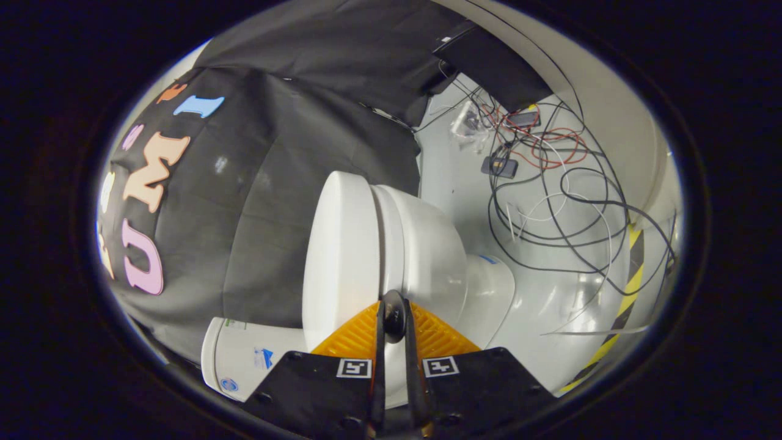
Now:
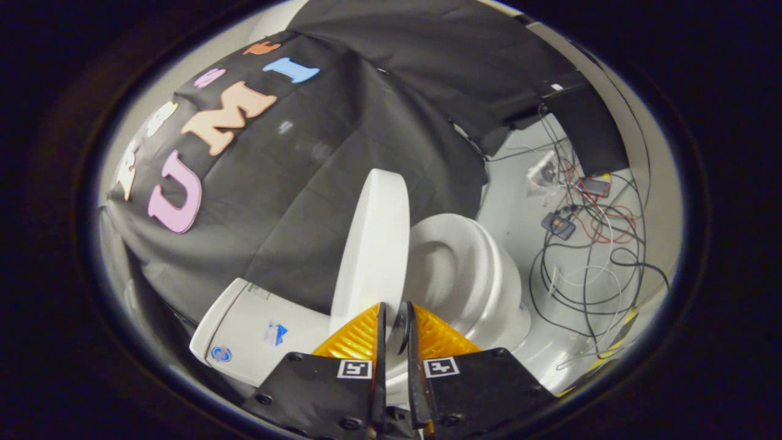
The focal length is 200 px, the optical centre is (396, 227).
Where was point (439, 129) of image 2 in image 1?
[356, 117]
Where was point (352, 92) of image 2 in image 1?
[258, 109]
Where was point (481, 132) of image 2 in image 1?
[402, 107]
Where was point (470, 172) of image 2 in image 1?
[399, 147]
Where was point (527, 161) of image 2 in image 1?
[449, 118]
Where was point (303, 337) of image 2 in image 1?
hidden
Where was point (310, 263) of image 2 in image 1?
[274, 285]
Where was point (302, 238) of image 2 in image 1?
[257, 263]
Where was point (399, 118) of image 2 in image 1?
[309, 118]
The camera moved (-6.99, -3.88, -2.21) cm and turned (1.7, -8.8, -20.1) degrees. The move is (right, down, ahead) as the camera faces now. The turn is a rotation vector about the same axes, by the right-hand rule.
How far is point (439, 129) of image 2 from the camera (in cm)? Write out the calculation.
In image 1: (356, 117)
Lens distortion: too large to triangulate
Estimated depth ≈ 77.7 cm
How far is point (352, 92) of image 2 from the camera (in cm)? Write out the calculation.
In image 1: (258, 109)
Lens distortion: too large to triangulate
Estimated depth ≈ 60.3 cm
